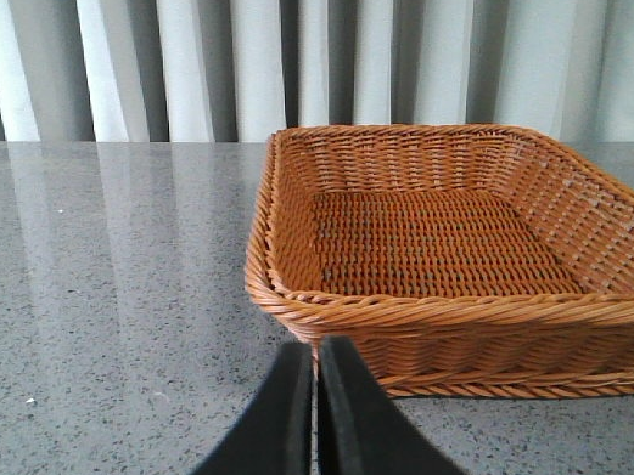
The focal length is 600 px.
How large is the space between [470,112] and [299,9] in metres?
0.258

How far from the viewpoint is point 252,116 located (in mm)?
768

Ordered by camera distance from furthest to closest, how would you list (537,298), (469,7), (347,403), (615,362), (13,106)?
(13,106) → (469,7) → (615,362) → (537,298) → (347,403)

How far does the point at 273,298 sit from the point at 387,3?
54.8 cm

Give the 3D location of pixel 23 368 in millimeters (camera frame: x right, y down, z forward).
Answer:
(-158, 71, 327)

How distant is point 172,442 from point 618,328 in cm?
20.5

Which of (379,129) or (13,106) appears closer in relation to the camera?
(379,129)

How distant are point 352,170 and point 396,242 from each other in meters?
0.123

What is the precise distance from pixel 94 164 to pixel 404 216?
1.216ft

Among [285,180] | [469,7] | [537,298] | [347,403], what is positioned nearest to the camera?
[347,403]

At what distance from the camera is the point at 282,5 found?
727 millimetres

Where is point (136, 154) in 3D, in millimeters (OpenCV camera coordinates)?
(-212, -97, 706)

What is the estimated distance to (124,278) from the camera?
0.419 metres

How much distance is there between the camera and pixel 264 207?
355mm

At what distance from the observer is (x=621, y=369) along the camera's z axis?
293 mm

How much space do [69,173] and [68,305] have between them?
29.5 centimetres

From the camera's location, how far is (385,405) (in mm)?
86

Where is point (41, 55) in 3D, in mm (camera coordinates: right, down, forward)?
(-334, -222, 734)

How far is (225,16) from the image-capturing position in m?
0.744

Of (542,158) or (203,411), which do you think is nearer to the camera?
(203,411)

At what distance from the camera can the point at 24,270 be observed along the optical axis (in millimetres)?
433

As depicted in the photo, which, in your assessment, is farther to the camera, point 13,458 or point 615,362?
point 615,362

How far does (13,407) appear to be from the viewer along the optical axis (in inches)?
11.74
